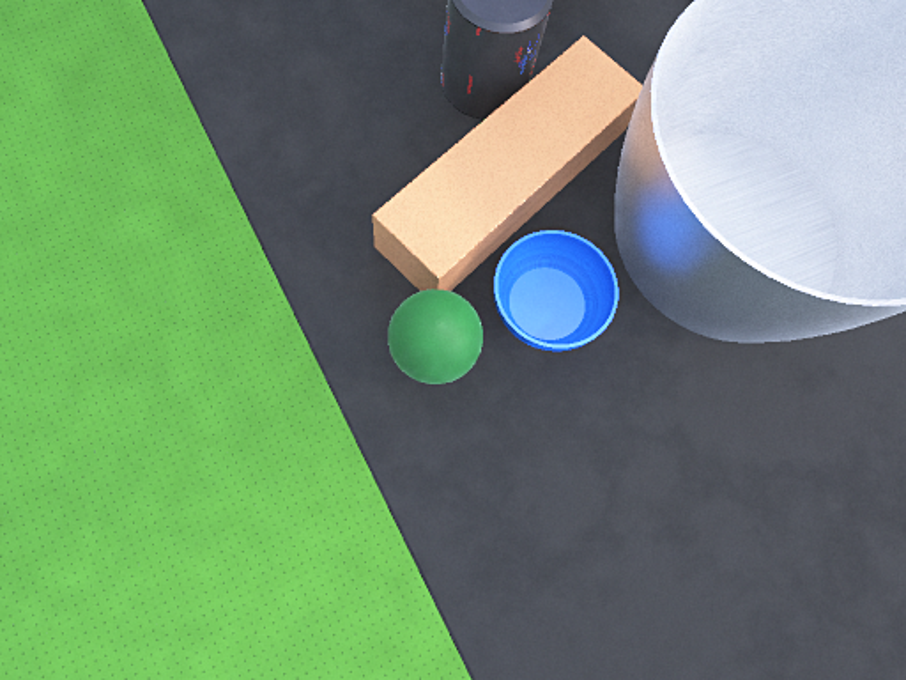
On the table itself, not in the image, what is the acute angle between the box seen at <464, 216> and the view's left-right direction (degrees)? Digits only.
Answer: 45
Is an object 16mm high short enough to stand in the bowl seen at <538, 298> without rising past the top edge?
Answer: yes
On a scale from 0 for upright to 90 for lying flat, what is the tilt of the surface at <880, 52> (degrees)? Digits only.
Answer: 4
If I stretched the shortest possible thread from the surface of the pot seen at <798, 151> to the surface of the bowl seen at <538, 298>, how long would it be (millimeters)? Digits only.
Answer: 17
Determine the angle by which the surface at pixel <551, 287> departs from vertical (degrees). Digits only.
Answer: 90
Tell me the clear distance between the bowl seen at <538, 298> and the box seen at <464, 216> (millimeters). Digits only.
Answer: 14
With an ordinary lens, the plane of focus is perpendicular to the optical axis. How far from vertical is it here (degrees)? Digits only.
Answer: 73
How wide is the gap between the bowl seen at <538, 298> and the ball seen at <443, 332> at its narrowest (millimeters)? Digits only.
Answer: 16
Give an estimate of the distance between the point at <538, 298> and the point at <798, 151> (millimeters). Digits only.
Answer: 259
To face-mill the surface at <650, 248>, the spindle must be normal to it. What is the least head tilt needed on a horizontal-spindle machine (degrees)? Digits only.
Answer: 8
